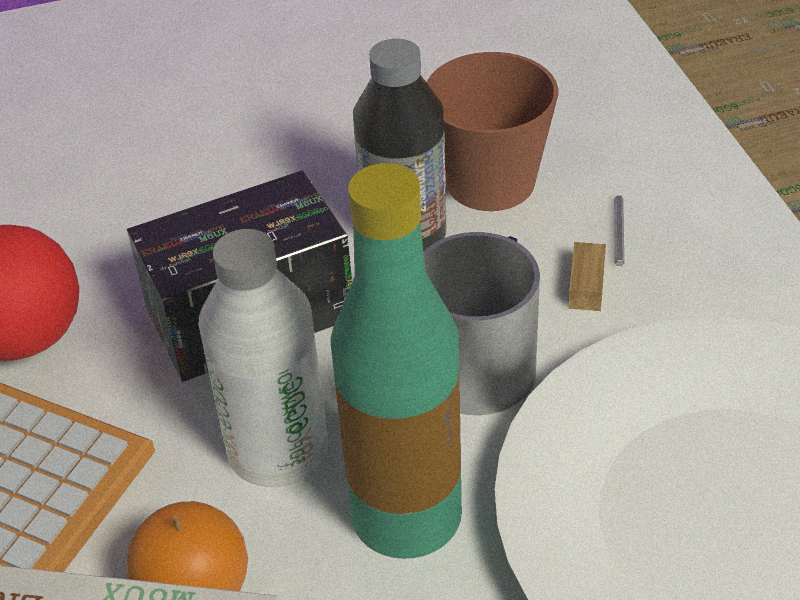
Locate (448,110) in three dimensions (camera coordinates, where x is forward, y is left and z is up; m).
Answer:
(0.903, -0.032, 0.126)

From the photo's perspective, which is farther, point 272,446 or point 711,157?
point 711,157

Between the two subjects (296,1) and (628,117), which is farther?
(296,1)

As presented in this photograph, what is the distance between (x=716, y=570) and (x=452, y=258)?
0.225 meters

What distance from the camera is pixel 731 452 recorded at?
74.5 centimetres

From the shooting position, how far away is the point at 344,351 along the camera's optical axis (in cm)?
61.8

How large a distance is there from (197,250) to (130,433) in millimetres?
111

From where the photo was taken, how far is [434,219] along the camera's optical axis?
0.858 m

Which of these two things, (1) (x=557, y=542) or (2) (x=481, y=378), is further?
(2) (x=481, y=378)

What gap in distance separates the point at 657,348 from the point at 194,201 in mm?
333

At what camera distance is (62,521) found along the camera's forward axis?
71.6 centimetres

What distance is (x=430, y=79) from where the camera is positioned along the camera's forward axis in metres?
0.878

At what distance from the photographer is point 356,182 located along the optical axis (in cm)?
57.0

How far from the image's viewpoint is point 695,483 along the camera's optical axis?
732 millimetres

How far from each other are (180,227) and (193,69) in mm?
268

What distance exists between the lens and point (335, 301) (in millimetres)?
817

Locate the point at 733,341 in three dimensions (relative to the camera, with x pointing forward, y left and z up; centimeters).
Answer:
(78.4, -19.3, -2.4)
